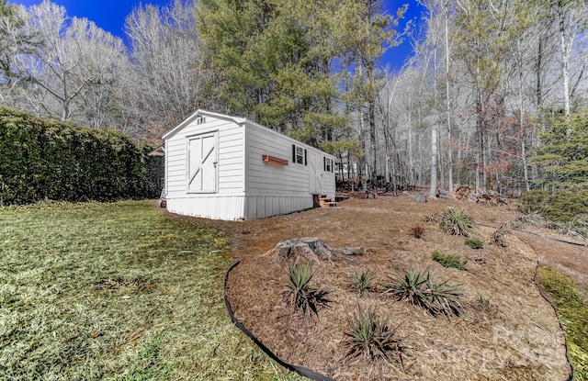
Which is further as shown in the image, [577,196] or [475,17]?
[475,17]

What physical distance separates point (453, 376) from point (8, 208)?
29.3 feet

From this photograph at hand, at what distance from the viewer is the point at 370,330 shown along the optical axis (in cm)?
176

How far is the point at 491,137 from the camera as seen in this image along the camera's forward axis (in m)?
11.8

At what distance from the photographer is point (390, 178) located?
58.5 ft

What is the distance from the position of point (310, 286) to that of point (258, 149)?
16.4 ft

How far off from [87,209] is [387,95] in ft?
63.1

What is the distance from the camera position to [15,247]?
324cm

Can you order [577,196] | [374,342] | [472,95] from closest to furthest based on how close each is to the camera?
1. [374,342]
2. [577,196]
3. [472,95]

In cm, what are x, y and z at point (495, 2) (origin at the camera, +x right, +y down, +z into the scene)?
(885, -827, 1052)

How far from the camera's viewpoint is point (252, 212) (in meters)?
6.57

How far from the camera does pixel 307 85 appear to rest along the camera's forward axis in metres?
11.9

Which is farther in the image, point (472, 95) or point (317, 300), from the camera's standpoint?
point (472, 95)

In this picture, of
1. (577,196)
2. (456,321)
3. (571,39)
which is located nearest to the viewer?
(456,321)

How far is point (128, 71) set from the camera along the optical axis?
14.2 meters

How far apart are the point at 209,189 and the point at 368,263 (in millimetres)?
5067

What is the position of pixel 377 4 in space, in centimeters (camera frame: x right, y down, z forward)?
(393, -882, 1133)

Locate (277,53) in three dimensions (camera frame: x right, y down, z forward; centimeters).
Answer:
(-83, -708, 1239)

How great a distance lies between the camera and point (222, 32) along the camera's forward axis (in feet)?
41.5

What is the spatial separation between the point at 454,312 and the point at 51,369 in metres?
3.09

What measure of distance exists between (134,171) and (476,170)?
15358 mm

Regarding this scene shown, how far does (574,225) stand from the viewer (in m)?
5.71

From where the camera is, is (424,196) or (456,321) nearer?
(456,321)
